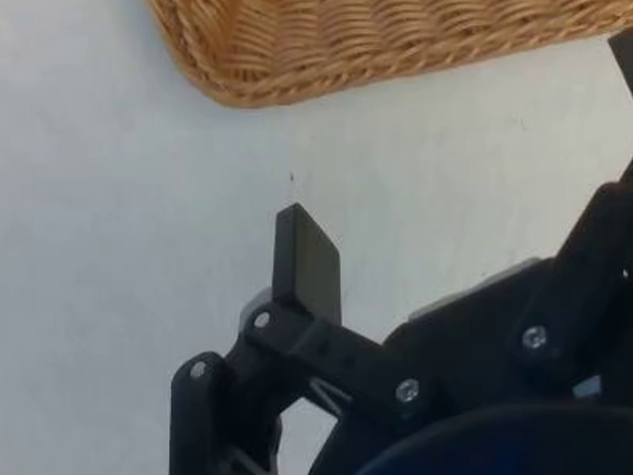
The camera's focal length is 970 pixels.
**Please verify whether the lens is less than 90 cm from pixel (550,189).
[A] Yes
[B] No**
[A]

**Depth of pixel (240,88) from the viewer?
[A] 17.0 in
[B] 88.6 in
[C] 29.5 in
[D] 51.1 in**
[A]

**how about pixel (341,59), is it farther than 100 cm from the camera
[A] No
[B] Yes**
[A]

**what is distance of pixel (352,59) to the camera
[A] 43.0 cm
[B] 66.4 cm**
[A]

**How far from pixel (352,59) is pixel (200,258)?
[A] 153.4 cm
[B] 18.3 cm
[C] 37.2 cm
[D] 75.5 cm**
[B]

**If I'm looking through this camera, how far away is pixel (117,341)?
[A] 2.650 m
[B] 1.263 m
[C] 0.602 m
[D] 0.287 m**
[C]

